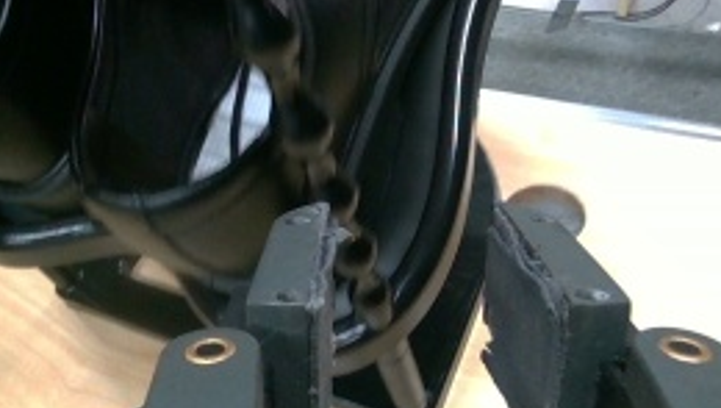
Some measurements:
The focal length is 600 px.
### Which has the larger depth value, the spot at pixel column 15, row 248 or the spot at pixel column 583, row 356?
a: the spot at pixel column 15, row 248
b: the spot at pixel column 583, row 356
a: the spot at pixel column 15, row 248

### Of the spot at pixel column 220, row 276 and the spot at pixel column 622, row 315, which is a longer way from the camera?
a: the spot at pixel column 220, row 276
b: the spot at pixel column 622, row 315
a: the spot at pixel column 220, row 276

### Camera distance of the spot at pixel column 464, row 34?
a: 14 centimeters
b: 60 centimeters
c: 23 centimeters
d: 37 centimeters
c: 23 centimeters

### Find the depth of the spot at pixel column 356, row 287.
a: 21 centimeters
b: 13 centimeters
a: 21 centimeters

### I want to know how far the spot at pixel column 614, row 373 is from the camera.
a: 14 centimeters
b: 28 centimeters
c: 7 centimeters
c: 7 centimeters

